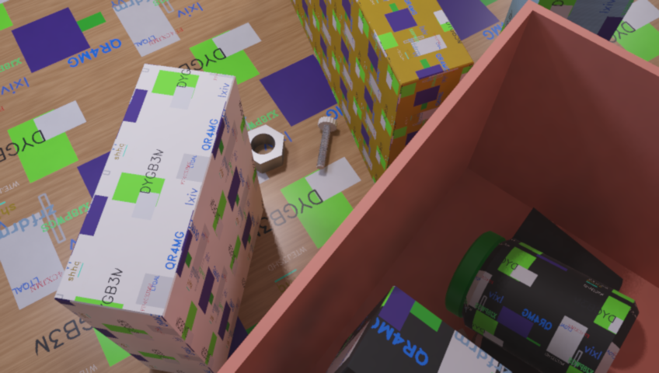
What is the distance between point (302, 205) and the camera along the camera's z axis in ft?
1.913

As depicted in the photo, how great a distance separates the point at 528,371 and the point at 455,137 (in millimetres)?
193

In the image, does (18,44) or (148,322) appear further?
(18,44)

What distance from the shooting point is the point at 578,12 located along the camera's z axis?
0.495 metres

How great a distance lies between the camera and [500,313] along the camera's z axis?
424 mm

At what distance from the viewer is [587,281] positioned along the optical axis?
0.422 m

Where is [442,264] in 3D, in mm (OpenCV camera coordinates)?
(103, 71, 553)

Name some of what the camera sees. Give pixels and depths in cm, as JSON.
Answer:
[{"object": "jar", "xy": [538, 307], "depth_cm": 41.2}, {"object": "box", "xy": [170, 224], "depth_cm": 35.4}]

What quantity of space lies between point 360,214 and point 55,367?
33.4cm

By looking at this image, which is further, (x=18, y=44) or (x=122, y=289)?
(x=18, y=44)

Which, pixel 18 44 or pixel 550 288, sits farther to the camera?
pixel 18 44

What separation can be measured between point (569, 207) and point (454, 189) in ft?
0.345

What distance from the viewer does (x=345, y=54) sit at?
542 mm

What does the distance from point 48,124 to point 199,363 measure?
1.071 ft

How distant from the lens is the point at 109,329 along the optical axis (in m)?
0.386

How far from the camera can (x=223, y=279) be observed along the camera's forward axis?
1.502 ft

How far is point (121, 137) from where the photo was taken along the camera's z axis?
0.381m

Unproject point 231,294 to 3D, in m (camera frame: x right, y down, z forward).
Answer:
(-0.079, 0.088, 0.496)
